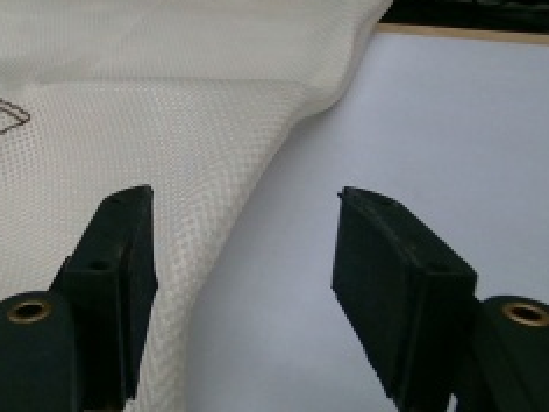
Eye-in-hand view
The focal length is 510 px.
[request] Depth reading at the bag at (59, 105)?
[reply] Somewhere near 29.4 centimetres.
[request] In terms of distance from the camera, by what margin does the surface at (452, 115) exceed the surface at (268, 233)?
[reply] That's about 6.5 centimetres.
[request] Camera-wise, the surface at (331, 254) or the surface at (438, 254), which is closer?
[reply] That would be the surface at (438, 254).
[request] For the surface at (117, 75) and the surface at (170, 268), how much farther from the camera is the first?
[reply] 17.1 centimetres farther.
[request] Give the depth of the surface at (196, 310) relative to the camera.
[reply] Looks like 21.5 centimetres.
